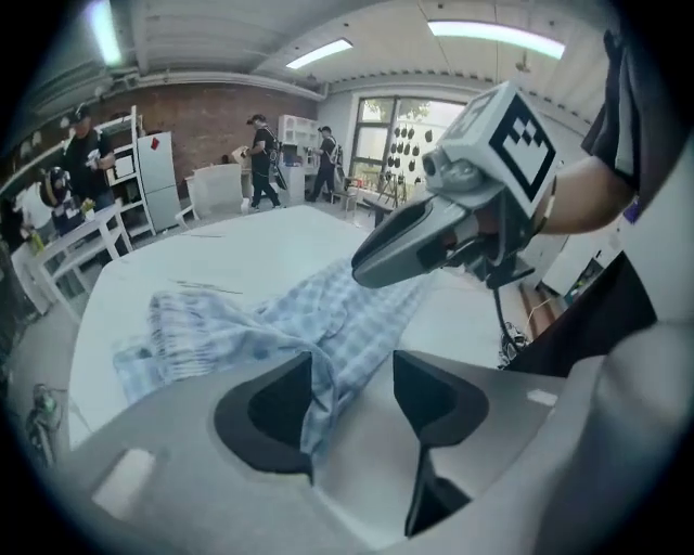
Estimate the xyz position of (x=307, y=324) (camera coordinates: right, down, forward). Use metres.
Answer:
(-0.053, 0.065, 0.191)

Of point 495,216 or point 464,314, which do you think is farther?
point 464,314

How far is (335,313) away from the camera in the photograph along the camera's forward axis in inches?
8.53

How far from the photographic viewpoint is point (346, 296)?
0.824ft

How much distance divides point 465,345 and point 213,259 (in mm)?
473

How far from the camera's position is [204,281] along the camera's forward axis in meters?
0.223

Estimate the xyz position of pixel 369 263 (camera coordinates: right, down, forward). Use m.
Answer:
(0.015, -0.006, 0.133)

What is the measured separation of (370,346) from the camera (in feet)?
0.626

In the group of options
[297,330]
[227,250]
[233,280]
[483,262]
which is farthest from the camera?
[227,250]

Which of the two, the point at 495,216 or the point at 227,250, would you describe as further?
the point at 227,250

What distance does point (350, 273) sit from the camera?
0.295 meters

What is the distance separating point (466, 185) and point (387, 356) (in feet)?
0.625

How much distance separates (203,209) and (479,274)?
1.868 meters

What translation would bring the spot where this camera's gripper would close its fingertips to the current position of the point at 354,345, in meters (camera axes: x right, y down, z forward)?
(-0.003, 0.036, 0.078)

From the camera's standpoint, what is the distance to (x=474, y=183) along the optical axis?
89mm

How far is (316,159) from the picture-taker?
11.384ft

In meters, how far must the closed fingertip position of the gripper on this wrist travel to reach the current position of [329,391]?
0.071

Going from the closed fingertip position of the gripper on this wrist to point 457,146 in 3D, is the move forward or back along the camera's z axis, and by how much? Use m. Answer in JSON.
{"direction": "back", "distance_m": 0.021}

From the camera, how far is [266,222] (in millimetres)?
444

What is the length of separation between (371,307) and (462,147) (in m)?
0.217

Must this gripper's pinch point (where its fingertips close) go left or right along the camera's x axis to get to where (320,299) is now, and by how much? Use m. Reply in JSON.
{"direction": "left", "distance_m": 0.051}

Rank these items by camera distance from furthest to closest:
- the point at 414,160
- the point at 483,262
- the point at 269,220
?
the point at 414,160 → the point at 269,220 → the point at 483,262

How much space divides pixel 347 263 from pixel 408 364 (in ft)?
0.838

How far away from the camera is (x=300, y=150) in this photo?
10.640 feet

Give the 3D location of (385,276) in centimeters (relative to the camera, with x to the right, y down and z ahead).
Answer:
(2.9, 0.4, 13.3)

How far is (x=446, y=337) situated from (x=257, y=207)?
3661 mm

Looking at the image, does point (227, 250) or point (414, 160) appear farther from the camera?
point (414, 160)
